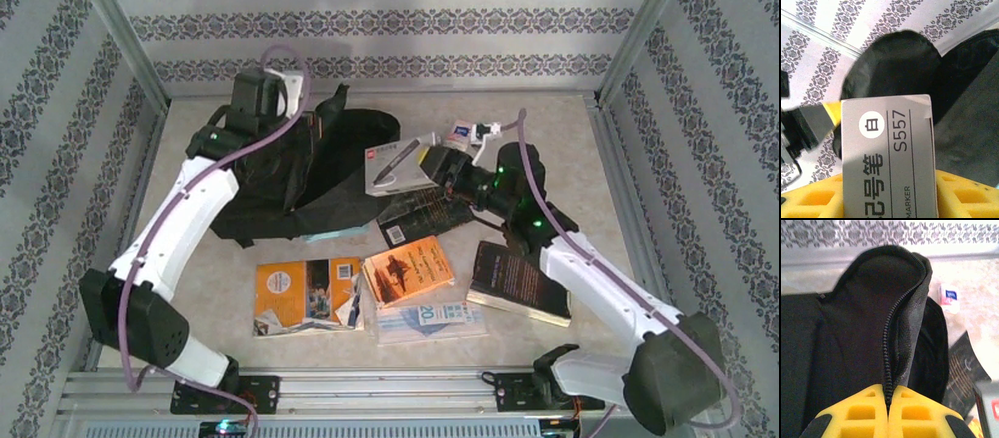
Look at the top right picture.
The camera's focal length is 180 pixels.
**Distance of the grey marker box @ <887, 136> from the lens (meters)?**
0.063 meters

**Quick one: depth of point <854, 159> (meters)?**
0.063 meters

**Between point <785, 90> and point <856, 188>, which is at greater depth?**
point <785, 90>

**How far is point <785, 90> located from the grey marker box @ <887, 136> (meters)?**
0.262 meters

